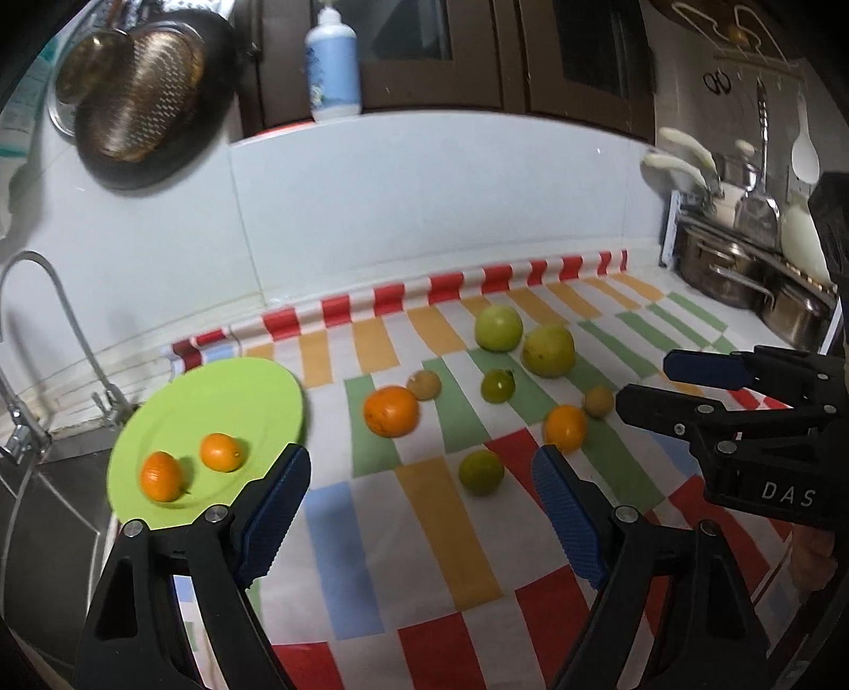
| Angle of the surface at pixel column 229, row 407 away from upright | 86° |
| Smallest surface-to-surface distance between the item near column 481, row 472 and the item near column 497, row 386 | 65 millimetres |
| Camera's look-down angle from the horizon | 34° |
